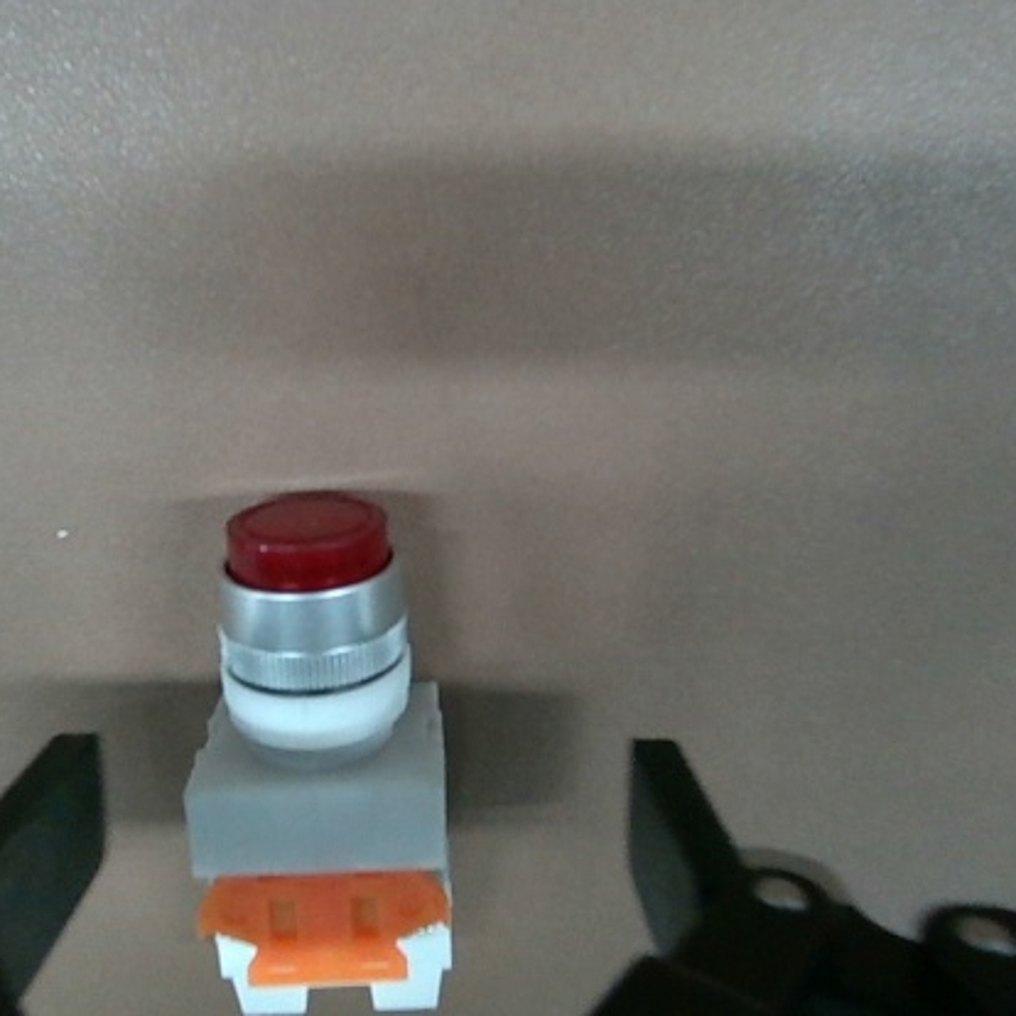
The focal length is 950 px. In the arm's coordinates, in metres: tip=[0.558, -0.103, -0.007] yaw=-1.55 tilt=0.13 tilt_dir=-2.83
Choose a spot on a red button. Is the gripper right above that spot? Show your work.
Red button: at (310, 749)
Spot straight below the gripper: (365, 797)
Gap right in the image ≈ -0.006 m
Gap up in the image ≈ 0.025 m
Image right, in the arm's axes = (cos(yaw), sin(yaw)) = (cos(-1.55), sin(-1.55)) = (0.021, -1.000)
Image up, in the arm's axes = (-sin(yaw), cos(yaw)) = (1.000, 0.021)
Move = gap right × image right + gap up × image up = -0.006 × (0.021, -1.000) + 0.025 × (1.000, 0.021) = (0.025, 0.007) m
Target = tip + move = (0.558, -0.103) + (0.025, 0.007) = (0.583, -0.096) m
Length of the move = √(0.025² + 0.007²) = 0.026 m
Lined up (within 0.02 m)? 0.026 ≥ 0.02, so no
